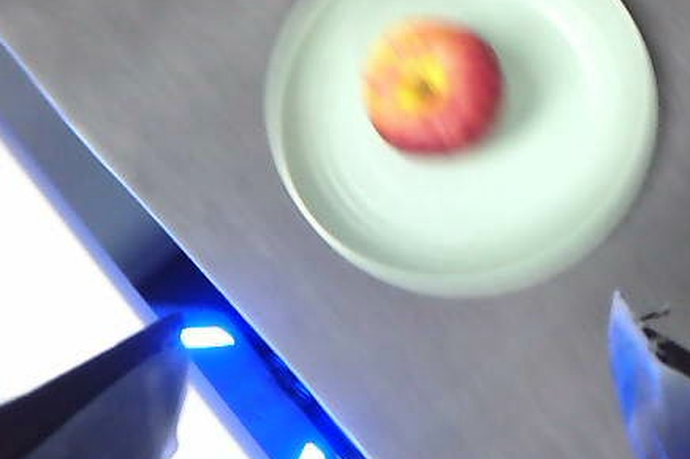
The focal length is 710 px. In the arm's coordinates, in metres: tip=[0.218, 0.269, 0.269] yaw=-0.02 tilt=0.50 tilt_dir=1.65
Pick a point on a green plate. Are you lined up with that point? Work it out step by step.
Green plate: at (492, 217)
Where the gripper would land: (425, 304)
Gap right in the picture ≈ 0.036 m
Gap up in the picture ≈ 0.048 m
Picture right, in the arm's axes = (cos(yaw), sin(yaw)) = (cos(-0.02), sin(-0.02)) = (1.000, -0.020)
Picture up, in the arm's axes = (-sin(yaw), cos(yaw)) = (0.020, 1.000)
Move = gap right × picture right + gap up × picture up = 0.036 × (1.000, -0.020) + 0.048 × (0.020, 1.000) = (0.037, 0.047) m
Target = tip + move = (0.218, 0.269) + (0.037, 0.047) = (0.255, 0.316) m
Length of the move = √(0.037² + 0.047²) = 0.060 m
Lined up (within 0.02 m)? 0.060 ≥ 0.02, so no
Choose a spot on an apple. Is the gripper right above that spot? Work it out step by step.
Apple: at (432, 75)
Where the gripper would land: (425, 304)
Gap right in the picture ≈ 0.003 m
Gap up in the picture ≈ 0.107 m
Picture right, in the arm's axes = (cos(yaw), sin(yaw)) = (cos(-0.02), sin(-0.02)) = (1.000, -0.020)
Picture up, in the arm's axes = (-sin(yaw), cos(yaw)) = (0.020, 1.000)
Move = gap right × picture right + gap up × picture up = 0.003 × (1.000, -0.020) + 0.107 × (0.020, 1.000) = (0.005, 0.107) m
Target = tip + move = (0.218, 0.269) + (0.005, 0.107) = (0.223, 0.376) m
Length of the move = √(0.005² + 0.107²) = 0.107 m
Lined up (within 0.02 m)? 0.107 ≥ 0.02, so no
